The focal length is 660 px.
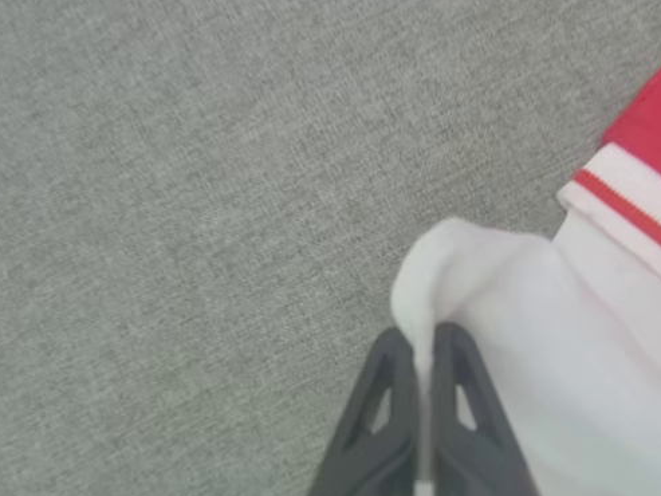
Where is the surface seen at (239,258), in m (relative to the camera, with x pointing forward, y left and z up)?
(0.171, 0.022, -0.003)

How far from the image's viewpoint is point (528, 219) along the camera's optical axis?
15.3cm

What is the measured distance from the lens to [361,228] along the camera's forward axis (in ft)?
0.54

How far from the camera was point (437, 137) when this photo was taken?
165 millimetres

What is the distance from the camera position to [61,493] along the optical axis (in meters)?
0.17

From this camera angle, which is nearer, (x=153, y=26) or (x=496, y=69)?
(x=496, y=69)

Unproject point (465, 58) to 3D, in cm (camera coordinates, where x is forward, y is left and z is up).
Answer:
(16.8, -3.5, 4.9)

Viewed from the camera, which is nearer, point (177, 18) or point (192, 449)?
point (192, 449)

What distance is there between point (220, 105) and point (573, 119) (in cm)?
9.1

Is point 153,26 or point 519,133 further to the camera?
point 153,26

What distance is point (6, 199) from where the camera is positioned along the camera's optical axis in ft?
0.64

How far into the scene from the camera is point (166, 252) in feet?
0.58

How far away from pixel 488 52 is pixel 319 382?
0.305 ft

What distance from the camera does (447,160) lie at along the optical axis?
0.16 meters

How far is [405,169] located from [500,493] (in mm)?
107

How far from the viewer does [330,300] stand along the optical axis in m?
0.16

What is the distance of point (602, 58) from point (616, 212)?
42mm

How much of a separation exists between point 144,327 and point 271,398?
0.04 meters

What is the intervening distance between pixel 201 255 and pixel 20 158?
62 millimetres

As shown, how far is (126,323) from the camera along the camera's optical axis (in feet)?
0.57

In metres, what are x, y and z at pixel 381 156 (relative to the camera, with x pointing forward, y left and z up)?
(0.168, -0.013, 0.023)
